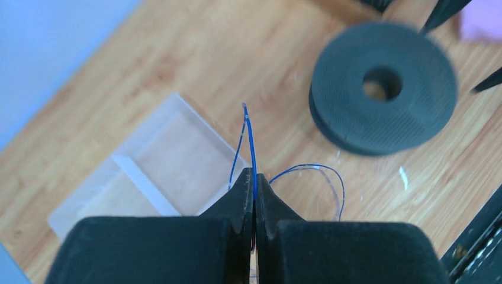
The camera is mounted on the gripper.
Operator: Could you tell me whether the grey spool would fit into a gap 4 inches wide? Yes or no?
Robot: no
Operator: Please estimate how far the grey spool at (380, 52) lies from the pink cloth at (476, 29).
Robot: about 7.2 inches
